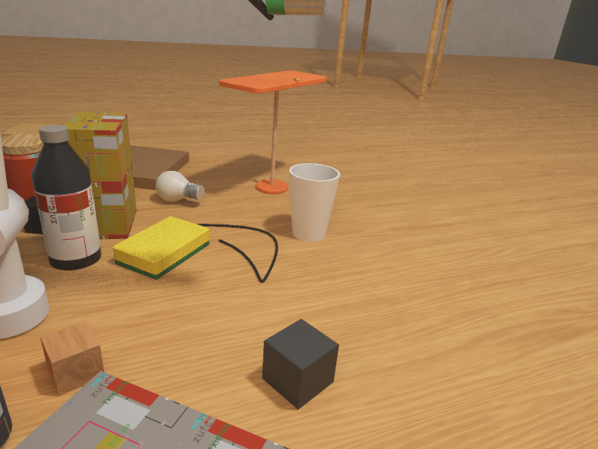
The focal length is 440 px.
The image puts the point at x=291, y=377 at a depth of 38.9 centimeters.
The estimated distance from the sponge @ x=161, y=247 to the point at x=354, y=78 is 193.7 centimeters.
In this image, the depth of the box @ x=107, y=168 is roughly 59.5 centimeters.
